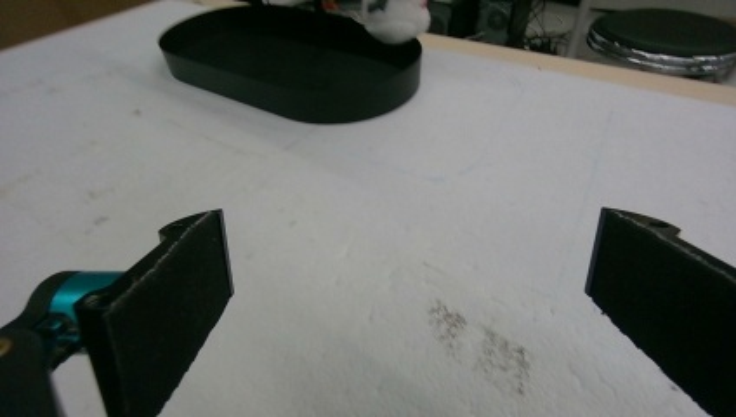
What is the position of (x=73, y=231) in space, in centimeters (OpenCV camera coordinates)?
(-18.4, 1.5, 23.5)

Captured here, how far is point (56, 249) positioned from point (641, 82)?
46.8cm

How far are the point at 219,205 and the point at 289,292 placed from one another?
0.288 ft

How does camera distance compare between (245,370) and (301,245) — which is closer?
(245,370)

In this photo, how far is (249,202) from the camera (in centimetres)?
24.6

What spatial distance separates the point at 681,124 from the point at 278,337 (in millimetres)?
327

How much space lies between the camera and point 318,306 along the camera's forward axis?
0.19 meters

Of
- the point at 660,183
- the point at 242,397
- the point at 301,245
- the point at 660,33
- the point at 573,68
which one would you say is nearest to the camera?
the point at 242,397

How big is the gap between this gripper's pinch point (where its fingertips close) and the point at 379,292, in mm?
87

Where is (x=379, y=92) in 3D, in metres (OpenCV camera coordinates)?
(0.009, -0.092, 0.301)

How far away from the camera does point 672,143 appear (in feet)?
0.89

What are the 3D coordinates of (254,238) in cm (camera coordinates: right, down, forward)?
(-6.7, 1.8, 22.3)

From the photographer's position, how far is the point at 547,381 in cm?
15.6

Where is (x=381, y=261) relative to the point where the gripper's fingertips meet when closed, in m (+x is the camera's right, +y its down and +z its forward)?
(-0.002, 0.023, 0.094)

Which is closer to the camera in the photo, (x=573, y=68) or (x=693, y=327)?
(x=693, y=327)

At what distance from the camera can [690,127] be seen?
28.4 centimetres

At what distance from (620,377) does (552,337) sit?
2.8 centimetres

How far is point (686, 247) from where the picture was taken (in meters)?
0.07

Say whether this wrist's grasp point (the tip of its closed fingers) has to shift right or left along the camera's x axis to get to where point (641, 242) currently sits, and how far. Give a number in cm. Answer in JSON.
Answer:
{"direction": "right", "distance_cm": 4.8}

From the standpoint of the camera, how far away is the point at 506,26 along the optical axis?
5.358 feet

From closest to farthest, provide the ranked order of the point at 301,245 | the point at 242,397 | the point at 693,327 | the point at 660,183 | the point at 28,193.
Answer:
the point at 693,327 < the point at 242,397 < the point at 301,245 < the point at 660,183 < the point at 28,193

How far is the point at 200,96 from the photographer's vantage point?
0.36 metres

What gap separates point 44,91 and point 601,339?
0.53 metres

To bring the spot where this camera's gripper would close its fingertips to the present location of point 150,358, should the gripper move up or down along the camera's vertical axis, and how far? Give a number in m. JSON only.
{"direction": "down", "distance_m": 0.019}

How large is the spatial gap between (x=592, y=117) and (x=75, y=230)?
0.38 metres

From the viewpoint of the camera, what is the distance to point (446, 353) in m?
0.17

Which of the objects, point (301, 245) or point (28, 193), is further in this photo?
point (28, 193)
